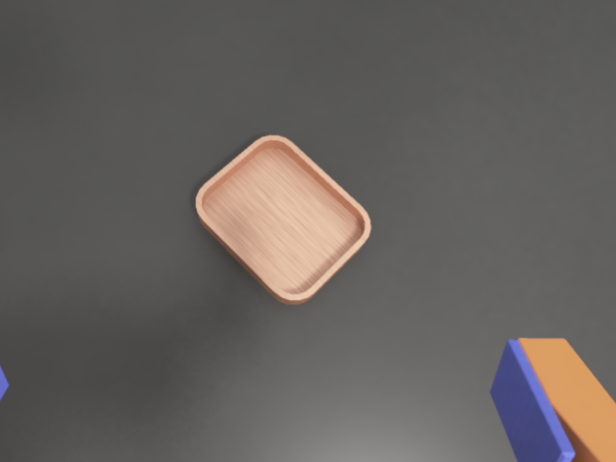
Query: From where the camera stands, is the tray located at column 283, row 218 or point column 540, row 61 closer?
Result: the tray located at column 283, row 218
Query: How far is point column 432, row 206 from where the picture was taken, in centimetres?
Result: 32.1 centimetres
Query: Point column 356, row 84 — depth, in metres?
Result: 0.344 metres
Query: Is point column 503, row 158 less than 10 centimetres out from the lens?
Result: no
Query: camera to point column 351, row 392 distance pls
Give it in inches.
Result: 11.0 inches
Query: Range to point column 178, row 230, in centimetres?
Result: 29.6 centimetres
